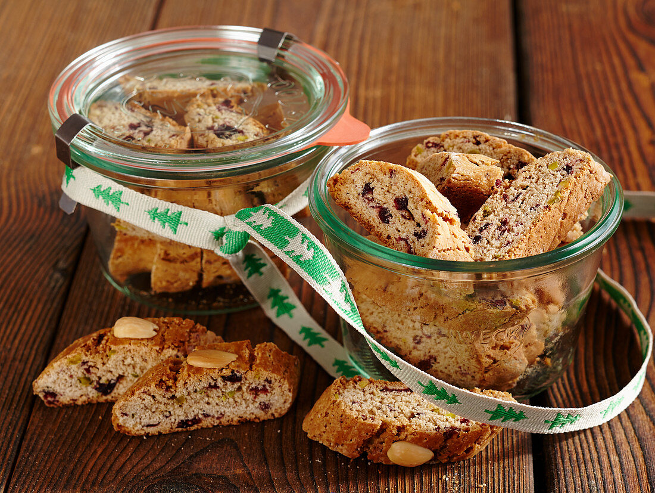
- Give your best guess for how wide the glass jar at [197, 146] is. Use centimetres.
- 11.4 centimetres
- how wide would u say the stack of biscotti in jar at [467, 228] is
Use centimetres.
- 8.4 centimetres
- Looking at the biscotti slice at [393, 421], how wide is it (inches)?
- 1.1 inches
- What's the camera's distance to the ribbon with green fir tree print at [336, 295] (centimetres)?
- 37.4 centimetres
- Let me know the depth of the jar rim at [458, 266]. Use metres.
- 0.349 metres
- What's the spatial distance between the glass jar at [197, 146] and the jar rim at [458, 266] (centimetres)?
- 11.4 centimetres
